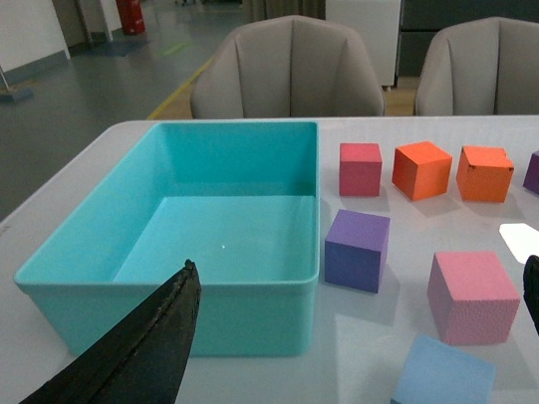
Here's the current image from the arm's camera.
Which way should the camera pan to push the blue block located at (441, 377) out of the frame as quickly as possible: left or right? left
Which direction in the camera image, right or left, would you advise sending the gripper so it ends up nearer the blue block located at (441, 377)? right
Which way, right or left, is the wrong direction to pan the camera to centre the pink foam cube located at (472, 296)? left
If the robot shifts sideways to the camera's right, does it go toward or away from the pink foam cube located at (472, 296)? toward
